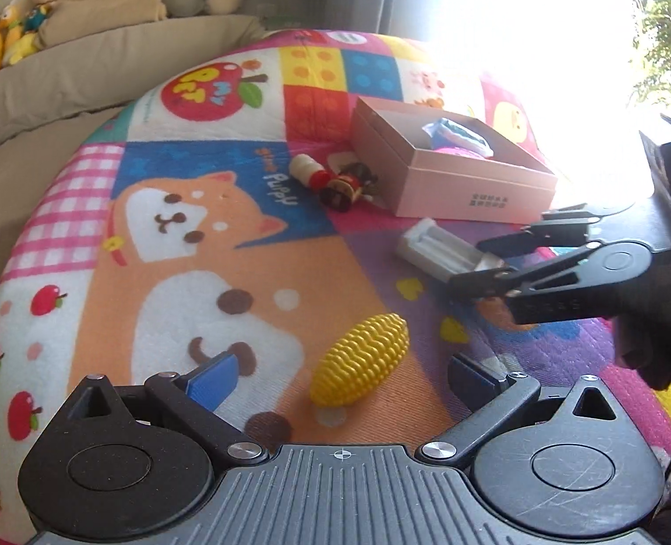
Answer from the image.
depth at point x=322, y=234 (cm) = 27.5
the pink box at pixel x=455, y=177–the charger case at pixel x=442, y=252 distance (cm) = 9.1
distance from camera to the pink box at pixel x=455, y=177 (cm) = 28.5
point x=90, y=271 range from camera (cm) = 20.1
point x=325, y=242 / the corn toy at pixel x=360, y=360 distance (cm) = 13.4
